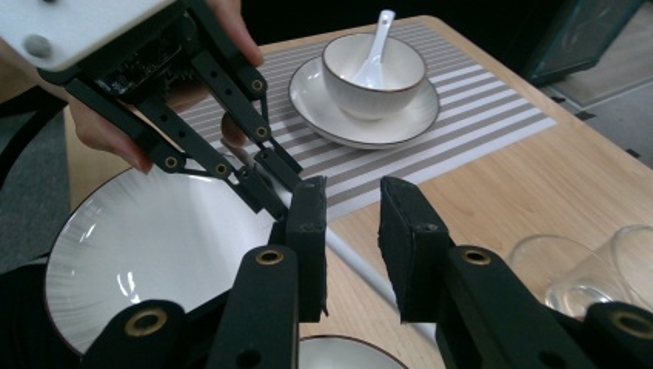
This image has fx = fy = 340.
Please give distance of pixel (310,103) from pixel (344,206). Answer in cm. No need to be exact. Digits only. 15
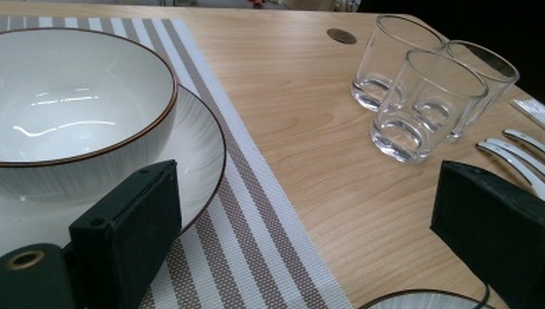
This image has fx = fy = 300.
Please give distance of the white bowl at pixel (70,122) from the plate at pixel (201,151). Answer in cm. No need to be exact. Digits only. 8
